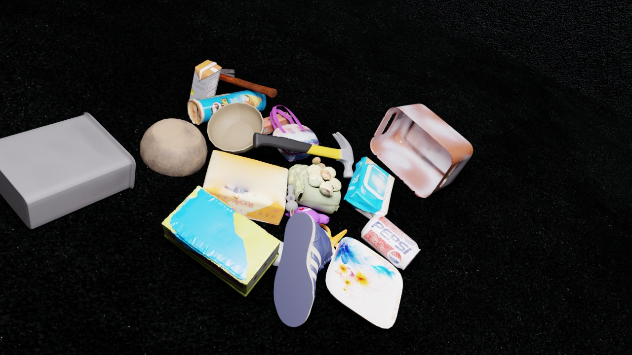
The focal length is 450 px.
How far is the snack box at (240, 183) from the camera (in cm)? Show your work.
Opposite edges: (205, 176), (285, 199)
Real size parallel to the image plane ≈ 20.2 cm
Size in the image = √((285 − 205)² + (199 − 176)²) = 83 px
Distance from the camera = focal length × real size ÷ size in the image = 450 × 20.2 ÷ 83 = 109.5 cm
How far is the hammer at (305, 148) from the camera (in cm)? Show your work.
Opposite edges: (253, 133), (352, 166)
Real size parallel to the image plane ≈ 27.9 cm
Size in the image = √((352 − 253)² + (166 − 133)²) = 104 px
Distance from the camera = focal length × real size ÷ size in the image = 450 × 27.9 ÷ 104 = 120.7 cm
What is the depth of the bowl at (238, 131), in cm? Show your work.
Opposite edges: (207, 128), (263, 128)
Real size parallel to the image plane ≈ 15.3 cm
Size in the image = 263 − 207 = 56 px
Distance from the camera = focal length × real size ÷ size in the image = 450 × 15.3 ÷ 56 = 122.9 cm
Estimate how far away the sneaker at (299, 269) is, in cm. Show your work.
Opposite edges: (312, 217), (290, 326)
Real size parallel to the image plane ≈ 24.1 cm
Size in the image = √((312 − 290)² + (326 − 217)²) = 111 px
Distance from the camera = focal length × real size ÷ size in the image = 450 × 24.1 ÷ 111 = 97.7 cm
